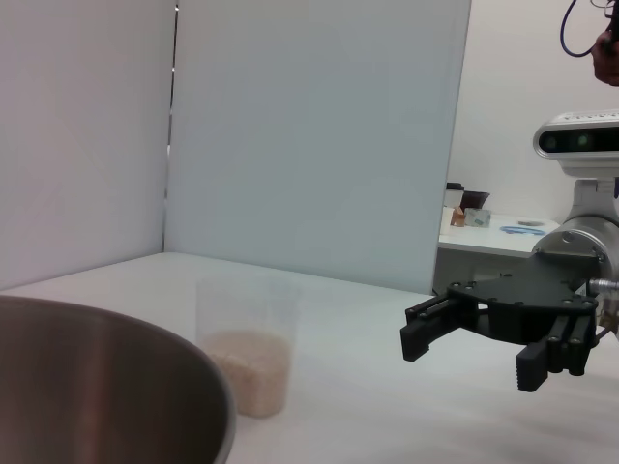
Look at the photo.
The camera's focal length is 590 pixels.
Operator: Are the camera and the cup seen at [244, 344] separated by more than 20 cm?
1. Yes
2. No
Robot: 1.
Operator: How far is the point at [399, 191] from where the picture was taken?
1. 18.8 cm
2. 38.0 cm
3. 154.5 cm
4. 76.6 cm
Robot: 4.
Operator: camera to the point at [252, 198] distance pls
1. 83.2 cm
2. 119.0 cm
Robot: 1.
Operator: The point at [178, 31] and the point at [448, 395]: which one is nearer to the camera?
1. the point at [178, 31]
2. the point at [448, 395]
Robot: 2.
Operator: Can you tell how far the point at [104, 153] is from the camera?
1. 38.0 cm
2. 72.2 cm
Robot: 2.
Operator: How far are the point at [104, 153] and the point at [178, 31] from each other?
1. 6.4 cm
2. 9.7 cm
3. 22.3 cm
4. 14.7 cm
Robot: 3.
Operator: Nearer to camera: the point at [56, 74], or the point at [510, 57]?
1. the point at [510, 57]
2. the point at [56, 74]
Robot: 2.
